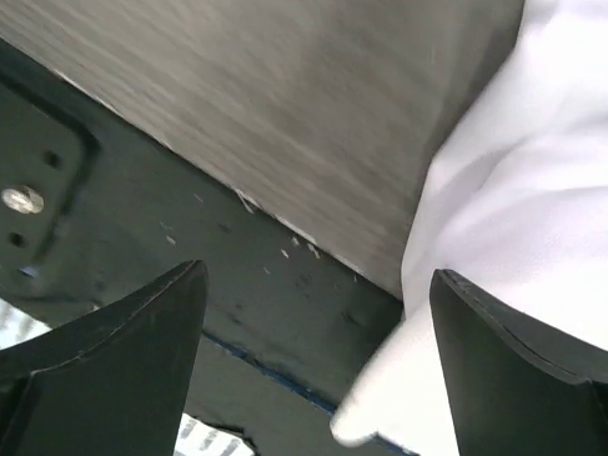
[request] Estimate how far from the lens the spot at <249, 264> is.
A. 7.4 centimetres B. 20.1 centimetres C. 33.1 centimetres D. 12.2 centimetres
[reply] B
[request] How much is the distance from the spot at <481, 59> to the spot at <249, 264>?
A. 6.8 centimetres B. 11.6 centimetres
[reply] B
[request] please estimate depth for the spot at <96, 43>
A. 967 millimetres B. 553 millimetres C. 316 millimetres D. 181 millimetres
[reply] D
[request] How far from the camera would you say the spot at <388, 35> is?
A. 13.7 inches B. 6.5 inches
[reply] B
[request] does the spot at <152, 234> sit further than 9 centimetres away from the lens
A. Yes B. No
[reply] A
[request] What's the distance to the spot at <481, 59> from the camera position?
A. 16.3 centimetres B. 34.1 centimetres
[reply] A
